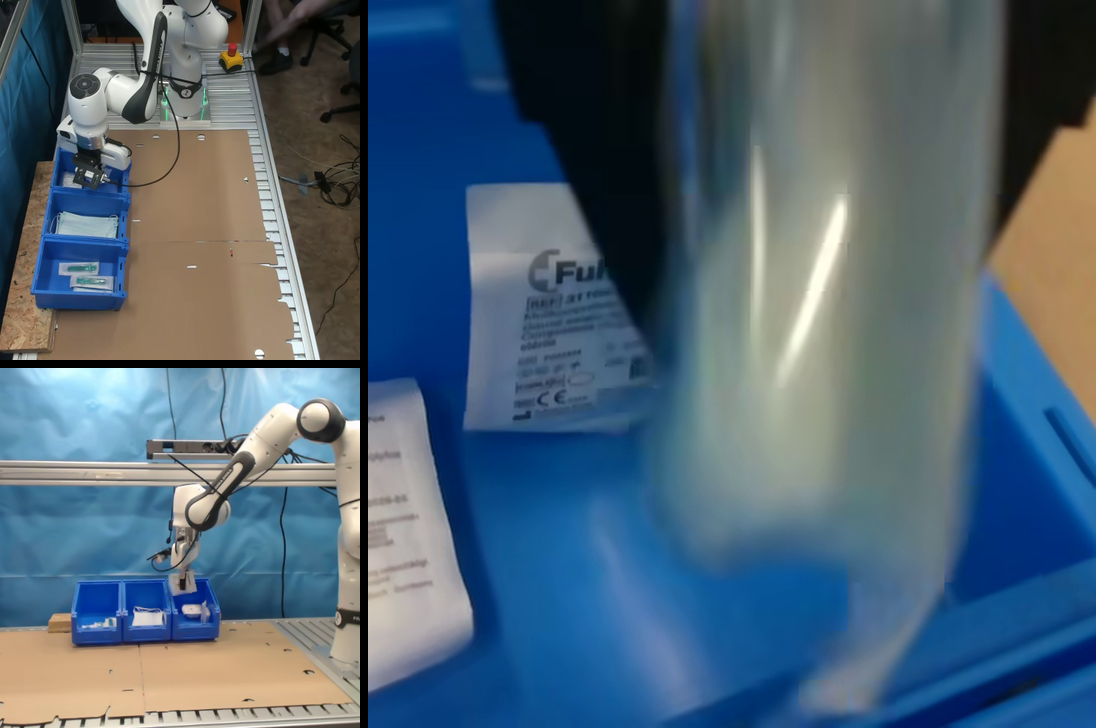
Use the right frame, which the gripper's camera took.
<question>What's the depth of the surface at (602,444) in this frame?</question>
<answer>262 mm</answer>
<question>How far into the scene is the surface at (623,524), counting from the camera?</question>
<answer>250 mm</answer>
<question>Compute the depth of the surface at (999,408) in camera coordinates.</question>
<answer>219 mm</answer>
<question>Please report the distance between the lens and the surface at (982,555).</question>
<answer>237 mm</answer>
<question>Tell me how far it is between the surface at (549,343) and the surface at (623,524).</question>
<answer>57 mm</answer>
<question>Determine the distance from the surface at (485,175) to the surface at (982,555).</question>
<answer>150 mm</answer>
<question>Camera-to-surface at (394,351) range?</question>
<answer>234 mm</answer>
